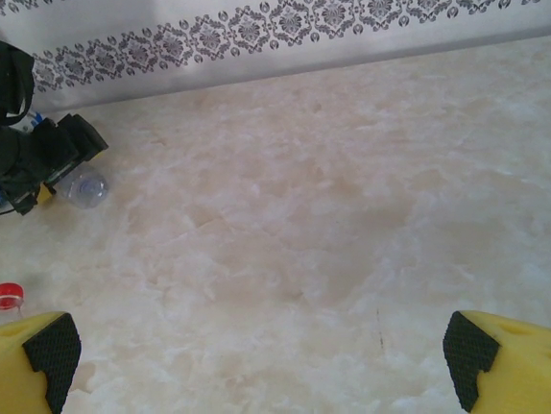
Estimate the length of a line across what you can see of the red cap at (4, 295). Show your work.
Actual size ≈ 2.6 cm
Edges: (4, 283), (6, 309)
Apparent size = √((6 - 4)² + (309 - 283)²) = 26 px
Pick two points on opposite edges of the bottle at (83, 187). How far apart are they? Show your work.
Actual size ≈ 4.9 cm
Edges: (69, 200), (100, 174)
Apparent size = √((100 - 69)² + (200 - 174)²) = 40 px
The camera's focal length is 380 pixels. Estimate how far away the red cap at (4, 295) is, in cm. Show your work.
Depth = focal length × actual size / apparent size = 380 × 2.6 / 26 = 38.0 cm
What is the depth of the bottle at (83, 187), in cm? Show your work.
Depth = focal length × actual size / apparent size = 380 × 4.9 / 40 = 46.6 cm
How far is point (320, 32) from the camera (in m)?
0.524
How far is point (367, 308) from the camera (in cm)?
32.1
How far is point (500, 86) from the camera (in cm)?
43.9
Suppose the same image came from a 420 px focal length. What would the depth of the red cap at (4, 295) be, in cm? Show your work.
Depth = focal length × actual size / apparent size = 420 × 2.6 / 26 = 42.0 cm
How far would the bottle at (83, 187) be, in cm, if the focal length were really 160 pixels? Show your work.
Depth = focal length × actual size / apparent size = 160 × 4.9 / 40 = 19.6 cm
